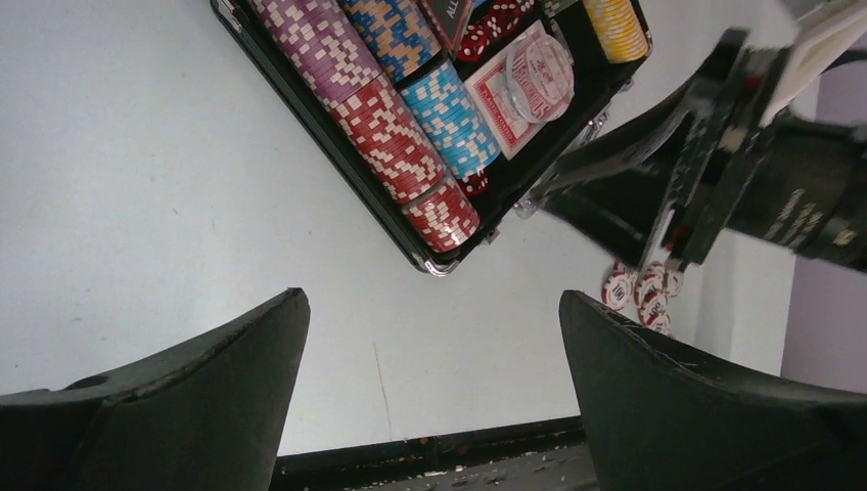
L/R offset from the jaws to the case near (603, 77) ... 14.2 centimetres to the right
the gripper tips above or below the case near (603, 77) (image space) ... below
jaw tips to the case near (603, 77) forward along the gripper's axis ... 25.7 centimetres
